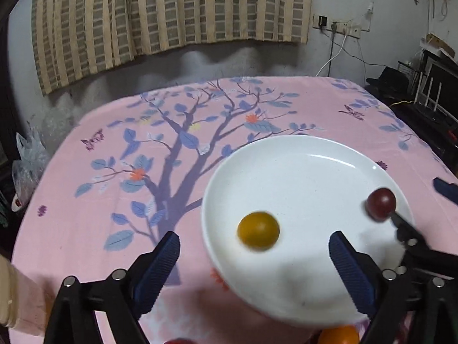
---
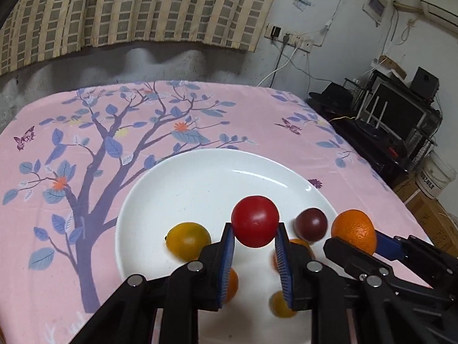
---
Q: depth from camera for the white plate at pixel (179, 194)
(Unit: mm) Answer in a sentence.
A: The white plate at pixel (179, 194) is at a depth of 222mm.
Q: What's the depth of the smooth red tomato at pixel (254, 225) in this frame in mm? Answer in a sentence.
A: The smooth red tomato at pixel (254, 225) has a depth from the camera of 107mm.
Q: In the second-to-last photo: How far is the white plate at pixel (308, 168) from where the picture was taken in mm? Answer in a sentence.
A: The scene depth at the white plate at pixel (308, 168) is 273mm.
